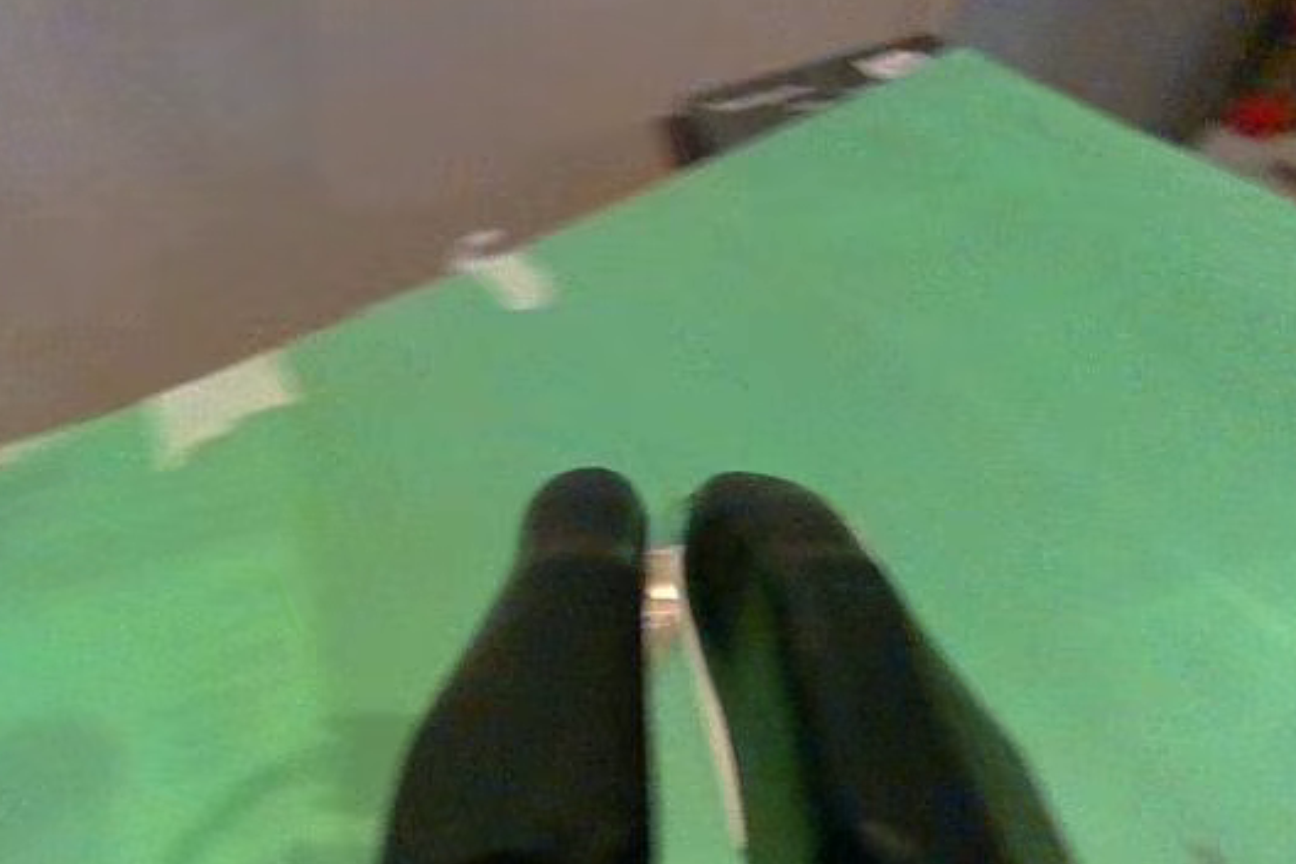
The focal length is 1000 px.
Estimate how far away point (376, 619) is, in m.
0.272
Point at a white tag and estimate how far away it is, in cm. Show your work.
Pixel: (195, 413)
Endpoints: (157, 436), (289, 370)
Apparent size = √((289 - 157)² + (436 - 370)²) = 148 px
Actual size ≈ 4.7 cm
Depth = focal length · actual size / apparent size = 1000 · 4.7 / 148 = 31.8 cm
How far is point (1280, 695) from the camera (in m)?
0.234
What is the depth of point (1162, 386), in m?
0.300
